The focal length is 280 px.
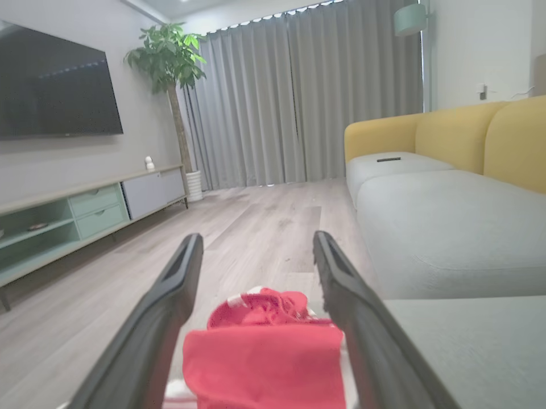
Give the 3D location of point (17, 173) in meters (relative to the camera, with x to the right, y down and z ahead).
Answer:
(-1.672, -0.208, 1.684)

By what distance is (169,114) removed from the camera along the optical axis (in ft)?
11.643

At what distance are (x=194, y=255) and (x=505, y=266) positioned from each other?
0.711 meters

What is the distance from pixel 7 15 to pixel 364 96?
11.232ft

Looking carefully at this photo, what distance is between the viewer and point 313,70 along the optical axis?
3.563m

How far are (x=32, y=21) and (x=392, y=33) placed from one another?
3.486 metres

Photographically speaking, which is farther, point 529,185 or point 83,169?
point 83,169

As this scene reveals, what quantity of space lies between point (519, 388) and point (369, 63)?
3794mm

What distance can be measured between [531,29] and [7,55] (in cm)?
301.3

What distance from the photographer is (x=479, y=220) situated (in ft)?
2.474

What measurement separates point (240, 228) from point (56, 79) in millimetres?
1740

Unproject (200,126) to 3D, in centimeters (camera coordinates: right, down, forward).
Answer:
(-104.6, -112.8, 399.8)

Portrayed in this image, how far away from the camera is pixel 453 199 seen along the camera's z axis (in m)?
0.946

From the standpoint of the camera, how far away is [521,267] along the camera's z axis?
0.570 meters

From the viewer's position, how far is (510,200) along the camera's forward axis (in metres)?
0.876

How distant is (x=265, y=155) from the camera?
3.935 m

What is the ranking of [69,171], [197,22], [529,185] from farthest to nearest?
[197,22] > [69,171] > [529,185]

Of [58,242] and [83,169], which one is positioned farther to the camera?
[83,169]

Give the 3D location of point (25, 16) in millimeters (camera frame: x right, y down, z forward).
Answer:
(-1716, -1322, 1788)

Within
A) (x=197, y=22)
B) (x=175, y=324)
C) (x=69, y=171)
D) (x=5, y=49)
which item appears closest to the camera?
(x=175, y=324)

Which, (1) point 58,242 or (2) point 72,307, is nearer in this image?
(2) point 72,307

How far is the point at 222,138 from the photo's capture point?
398.5 cm

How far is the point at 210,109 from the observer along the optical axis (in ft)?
12.855
